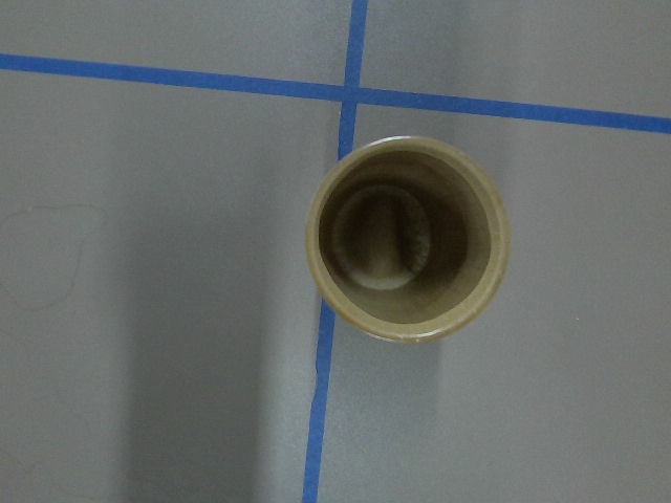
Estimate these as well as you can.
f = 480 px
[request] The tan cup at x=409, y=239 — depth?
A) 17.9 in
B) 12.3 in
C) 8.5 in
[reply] B
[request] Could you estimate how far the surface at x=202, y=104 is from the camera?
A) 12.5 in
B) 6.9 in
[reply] A
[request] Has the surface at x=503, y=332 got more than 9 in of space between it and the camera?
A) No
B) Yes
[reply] B
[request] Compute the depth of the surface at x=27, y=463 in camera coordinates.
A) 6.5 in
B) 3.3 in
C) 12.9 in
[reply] C
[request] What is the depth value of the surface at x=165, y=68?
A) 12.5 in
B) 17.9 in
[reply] A
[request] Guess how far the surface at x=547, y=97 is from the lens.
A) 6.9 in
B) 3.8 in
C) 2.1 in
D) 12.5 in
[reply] D
